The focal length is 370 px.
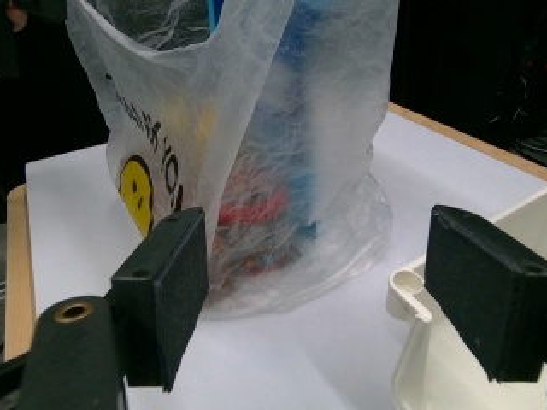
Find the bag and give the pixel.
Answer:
[248,146]

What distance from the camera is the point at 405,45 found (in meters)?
1.424

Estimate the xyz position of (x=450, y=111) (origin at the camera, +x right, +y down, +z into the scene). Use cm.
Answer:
(76.2, -40.2, 157.3)

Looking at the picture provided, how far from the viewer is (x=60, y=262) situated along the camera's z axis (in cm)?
35.7

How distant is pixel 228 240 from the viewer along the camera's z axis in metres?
0.278

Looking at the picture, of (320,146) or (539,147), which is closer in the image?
(320,146)

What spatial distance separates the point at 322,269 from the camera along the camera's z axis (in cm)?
30.0

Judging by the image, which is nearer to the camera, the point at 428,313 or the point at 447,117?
the point at 428,313

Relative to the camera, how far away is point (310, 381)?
246 millimetres

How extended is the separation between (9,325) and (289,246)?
253 millimetres

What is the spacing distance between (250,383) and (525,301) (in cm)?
21.8

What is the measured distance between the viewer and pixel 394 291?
0.667ft

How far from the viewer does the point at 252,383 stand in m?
0.248

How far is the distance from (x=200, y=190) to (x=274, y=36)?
95mm

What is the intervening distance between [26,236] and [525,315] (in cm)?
46.6

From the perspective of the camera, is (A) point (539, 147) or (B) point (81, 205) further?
(A) point (539, 147)

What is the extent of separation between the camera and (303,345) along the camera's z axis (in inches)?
10.53

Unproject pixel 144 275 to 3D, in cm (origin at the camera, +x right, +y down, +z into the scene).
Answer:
(-2.4, 1.3, 6.9)
